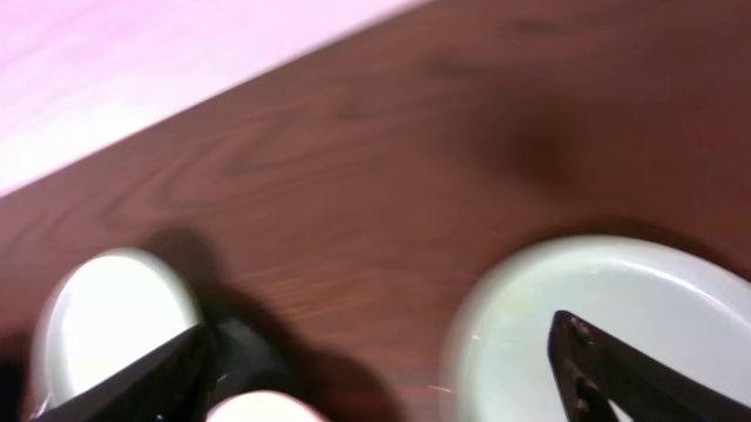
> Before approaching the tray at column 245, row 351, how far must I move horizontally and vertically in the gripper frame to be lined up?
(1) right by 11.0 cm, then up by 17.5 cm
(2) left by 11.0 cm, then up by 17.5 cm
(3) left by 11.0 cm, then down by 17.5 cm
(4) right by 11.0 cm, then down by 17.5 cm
(3)
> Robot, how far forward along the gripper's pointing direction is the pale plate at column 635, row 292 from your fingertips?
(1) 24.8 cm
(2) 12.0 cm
(2)
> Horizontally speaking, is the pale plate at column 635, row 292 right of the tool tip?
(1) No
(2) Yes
(2)
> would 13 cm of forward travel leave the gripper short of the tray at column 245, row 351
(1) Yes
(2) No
(1)
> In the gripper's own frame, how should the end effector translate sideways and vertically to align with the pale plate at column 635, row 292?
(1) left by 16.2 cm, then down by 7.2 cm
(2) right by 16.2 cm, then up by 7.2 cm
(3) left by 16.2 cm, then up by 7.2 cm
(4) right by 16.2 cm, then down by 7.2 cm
(4)
